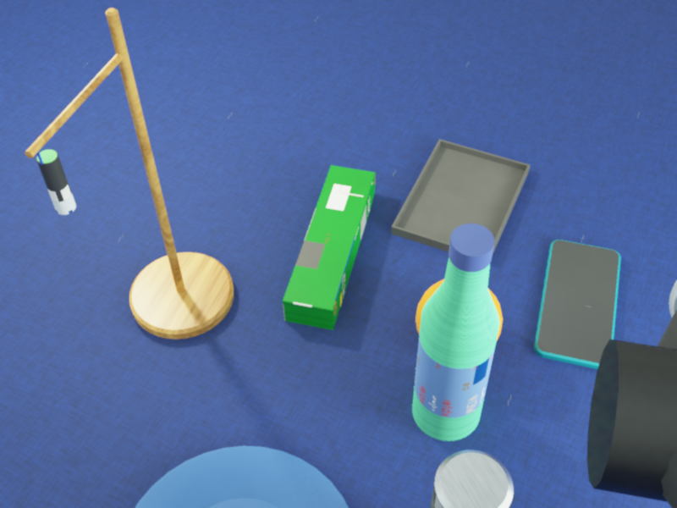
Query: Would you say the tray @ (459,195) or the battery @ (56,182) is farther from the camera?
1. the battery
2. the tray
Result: 2
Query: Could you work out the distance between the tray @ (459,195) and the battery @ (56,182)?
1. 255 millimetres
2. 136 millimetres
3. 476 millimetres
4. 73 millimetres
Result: 3
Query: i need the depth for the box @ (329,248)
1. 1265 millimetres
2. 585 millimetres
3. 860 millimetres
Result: 3
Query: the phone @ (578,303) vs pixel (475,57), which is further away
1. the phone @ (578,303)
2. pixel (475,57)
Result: 2
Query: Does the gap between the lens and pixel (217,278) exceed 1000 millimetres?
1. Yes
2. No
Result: 2
